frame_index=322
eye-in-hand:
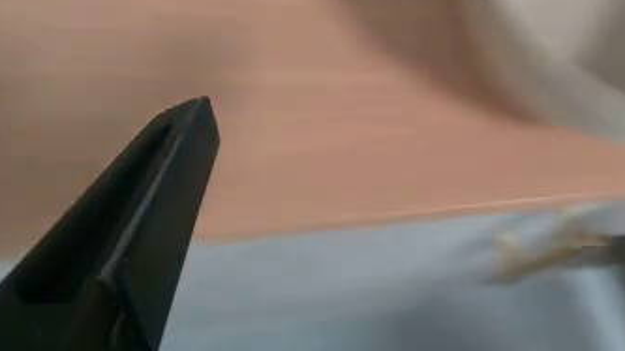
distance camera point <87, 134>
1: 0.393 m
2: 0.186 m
2
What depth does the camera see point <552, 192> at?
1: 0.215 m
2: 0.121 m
1
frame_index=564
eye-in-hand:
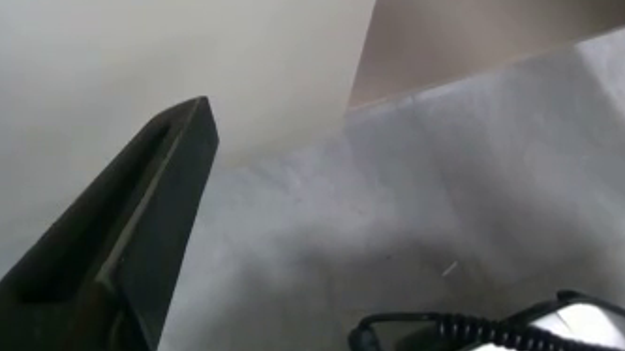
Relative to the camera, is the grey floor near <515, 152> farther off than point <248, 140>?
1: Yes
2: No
1
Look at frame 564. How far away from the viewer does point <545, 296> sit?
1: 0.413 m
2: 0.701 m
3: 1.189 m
2
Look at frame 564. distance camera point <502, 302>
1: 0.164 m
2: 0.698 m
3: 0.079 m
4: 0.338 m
2
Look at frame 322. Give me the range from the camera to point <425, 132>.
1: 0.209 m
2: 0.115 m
1
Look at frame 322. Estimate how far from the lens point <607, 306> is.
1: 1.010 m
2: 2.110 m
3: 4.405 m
1
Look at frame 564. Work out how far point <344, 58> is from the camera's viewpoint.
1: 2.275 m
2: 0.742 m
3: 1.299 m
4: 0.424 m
4
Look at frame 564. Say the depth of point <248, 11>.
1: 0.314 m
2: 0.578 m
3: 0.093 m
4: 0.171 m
1
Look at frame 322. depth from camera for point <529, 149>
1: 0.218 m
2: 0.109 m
1
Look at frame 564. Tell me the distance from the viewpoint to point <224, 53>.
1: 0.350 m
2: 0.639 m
1
